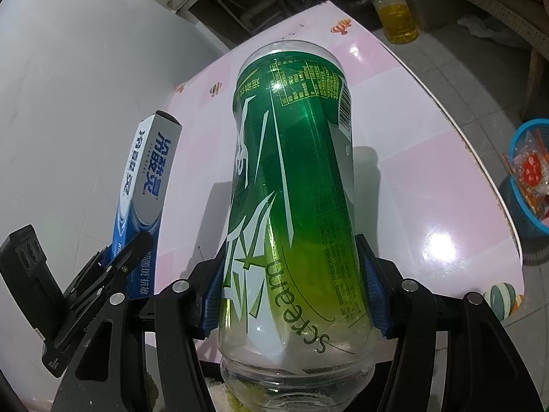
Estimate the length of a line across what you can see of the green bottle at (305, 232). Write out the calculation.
Physical size ≈ 5.1 cm
Edge pixels: (228, 233), (353, 232)
Size in pixels = √((353 - 228)² + (233 - 232)²) = 125 px
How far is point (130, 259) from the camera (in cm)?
14.1
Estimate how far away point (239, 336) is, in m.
0.069
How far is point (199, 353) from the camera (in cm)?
19.4
